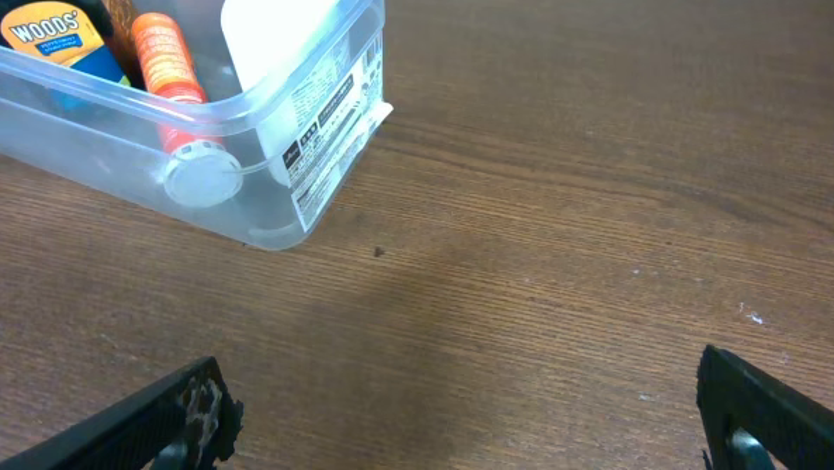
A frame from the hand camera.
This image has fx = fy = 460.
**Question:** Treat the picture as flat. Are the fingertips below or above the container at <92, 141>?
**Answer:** below

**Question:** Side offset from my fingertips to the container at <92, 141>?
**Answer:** 0.143 metres to the left

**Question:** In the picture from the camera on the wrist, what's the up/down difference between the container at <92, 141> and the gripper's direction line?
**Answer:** 0.022 metres up

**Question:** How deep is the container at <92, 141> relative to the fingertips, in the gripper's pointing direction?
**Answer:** ~0.106 metres

